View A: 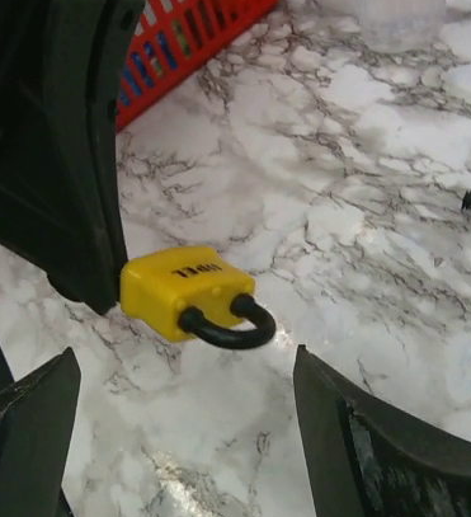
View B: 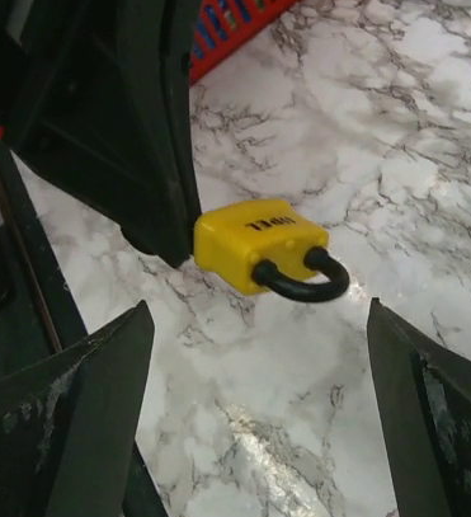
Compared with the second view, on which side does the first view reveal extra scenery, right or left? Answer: Right
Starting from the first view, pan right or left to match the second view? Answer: Left
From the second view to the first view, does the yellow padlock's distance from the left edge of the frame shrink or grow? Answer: Shrink
